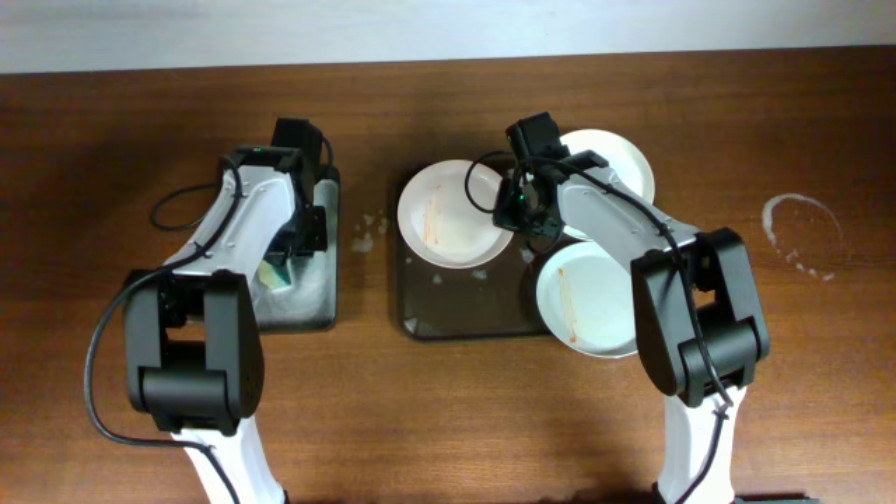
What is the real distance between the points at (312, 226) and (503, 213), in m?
0.258
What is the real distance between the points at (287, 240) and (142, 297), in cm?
31.5
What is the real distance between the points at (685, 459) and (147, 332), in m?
0.498
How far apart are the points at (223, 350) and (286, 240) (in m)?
0.318
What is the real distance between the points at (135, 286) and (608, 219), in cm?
41.7
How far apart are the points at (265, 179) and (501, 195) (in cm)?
35.5
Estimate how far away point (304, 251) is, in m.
0.837
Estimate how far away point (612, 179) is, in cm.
66.4
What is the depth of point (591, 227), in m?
0.658
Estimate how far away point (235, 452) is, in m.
0.565
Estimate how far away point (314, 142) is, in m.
0.783
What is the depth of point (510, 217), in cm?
87.8
